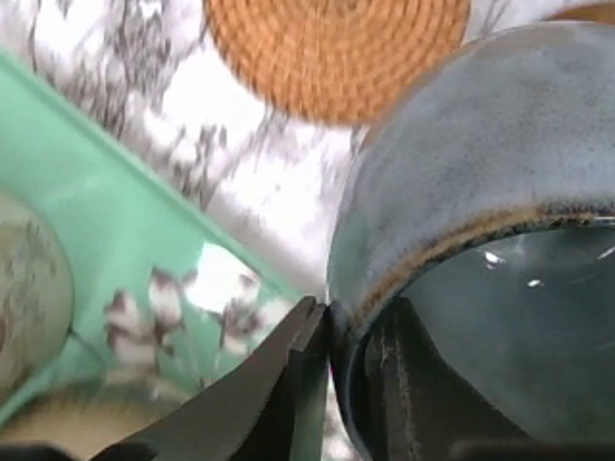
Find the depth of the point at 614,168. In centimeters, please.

The depth is 10.8 centimeters.

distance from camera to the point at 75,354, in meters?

Depth: 0.354 meters.

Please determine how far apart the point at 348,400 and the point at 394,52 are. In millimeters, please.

Approximately 201 millimeters.

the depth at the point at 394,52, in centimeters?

Maybe 30.4 centimeters.

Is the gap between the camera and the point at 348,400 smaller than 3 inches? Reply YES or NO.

NO.

